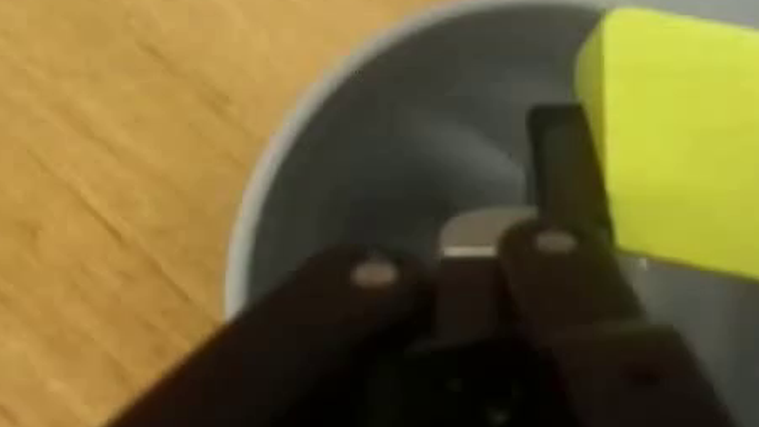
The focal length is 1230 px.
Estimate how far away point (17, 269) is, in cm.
21.8
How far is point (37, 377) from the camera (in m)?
0.22
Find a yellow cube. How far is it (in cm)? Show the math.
Location: (726, 153)
Endpoints: (696, 268), (740, 26)
Size in pixels = √((740 − 696)² + (268 − 26)²) = 246 px
Actual size ≈ 3.1 cm
Distance = focal length × actual size / size in pixels = 1230 × 3.1 / 246 = 15.5 cm
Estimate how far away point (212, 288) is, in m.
0.22
